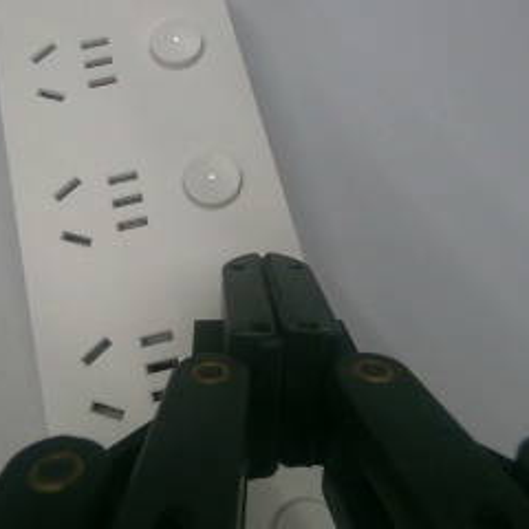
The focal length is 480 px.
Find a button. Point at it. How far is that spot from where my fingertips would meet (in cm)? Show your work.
Where the fingertips would meet: pixel (246, 292), depth ≈ 11.2 cm
Button: pixel (175, 38), depth ≈ 12.8 cm
Ahead = object depth − fingertip depth = 12.8 − 11.2 = 1.6 cm
Right of the fingertips ≈ -1.8 cm
Down from the fingertips ≈ -6.7 cm
Distance = √(ahead² + right² + down²) = √(1.6² + (-1.8)² + (-6.7)²) = 7.1 cm
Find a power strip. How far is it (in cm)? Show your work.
Pixel: (146, 186)
Edge pixels: (18, 227), (282, 188)
Size in the image = √((282 − 18)² + (227 − 188)²) = 267 px
Actual size ≈ 6.6 cm
Distance from the camera = focal length × actual size ÷ size in the image = 480 × 6.6 ÷ 267 = 11.9 cm
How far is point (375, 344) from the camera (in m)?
0.14
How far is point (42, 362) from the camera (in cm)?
10.9
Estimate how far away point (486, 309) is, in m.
0.14
